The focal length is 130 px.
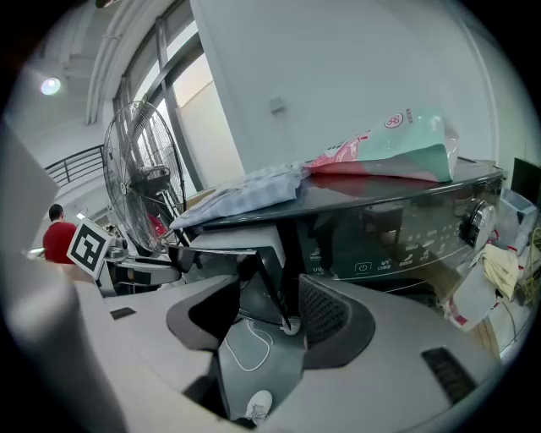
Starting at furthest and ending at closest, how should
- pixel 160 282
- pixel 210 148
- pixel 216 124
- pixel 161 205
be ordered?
1. pixel 210 148
2. pixel 216 124
3. pixel 161 205
4. pixel 160 282

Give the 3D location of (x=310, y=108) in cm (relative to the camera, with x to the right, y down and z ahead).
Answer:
(24.0, -63.1, 61.1)

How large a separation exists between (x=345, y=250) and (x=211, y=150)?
161.8cm

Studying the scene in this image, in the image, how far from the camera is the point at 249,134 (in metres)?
0.798

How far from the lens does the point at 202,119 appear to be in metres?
1.159

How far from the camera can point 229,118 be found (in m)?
0.780

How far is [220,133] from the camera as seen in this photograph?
1.184 m

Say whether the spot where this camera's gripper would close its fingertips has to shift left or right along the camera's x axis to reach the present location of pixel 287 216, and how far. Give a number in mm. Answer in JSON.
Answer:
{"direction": "right", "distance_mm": 24}

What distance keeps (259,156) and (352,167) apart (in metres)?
0.810

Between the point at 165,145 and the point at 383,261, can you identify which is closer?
the point at 383,261

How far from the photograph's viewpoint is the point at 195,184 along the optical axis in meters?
1.624

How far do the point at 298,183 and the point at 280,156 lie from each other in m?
0.735

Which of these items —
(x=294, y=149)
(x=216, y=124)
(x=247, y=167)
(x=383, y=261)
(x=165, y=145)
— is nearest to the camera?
(x=383, y=261)

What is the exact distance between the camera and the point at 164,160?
159.6cm

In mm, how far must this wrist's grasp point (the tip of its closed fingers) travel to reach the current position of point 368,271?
120

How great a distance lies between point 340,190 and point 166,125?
7.349ft

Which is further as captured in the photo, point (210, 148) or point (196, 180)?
point (196, 180)

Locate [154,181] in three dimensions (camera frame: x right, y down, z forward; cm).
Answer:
(-58.1, -16.8, 50.0)

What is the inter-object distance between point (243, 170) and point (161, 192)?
88.5 centimetres

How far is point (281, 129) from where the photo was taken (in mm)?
727

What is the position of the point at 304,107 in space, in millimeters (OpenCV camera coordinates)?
(206, -641, 619)

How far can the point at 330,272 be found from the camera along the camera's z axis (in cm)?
13.7

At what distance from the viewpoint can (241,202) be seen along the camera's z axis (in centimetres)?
15.8

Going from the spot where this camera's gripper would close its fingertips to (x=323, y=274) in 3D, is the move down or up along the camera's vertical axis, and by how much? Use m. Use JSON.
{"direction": "down", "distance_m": 0.020}

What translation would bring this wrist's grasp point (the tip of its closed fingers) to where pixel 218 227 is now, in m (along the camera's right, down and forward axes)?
(-0.068, -0.035, 0.071)

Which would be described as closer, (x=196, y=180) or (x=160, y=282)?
(x=160, y=282)

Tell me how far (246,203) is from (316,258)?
105 mm
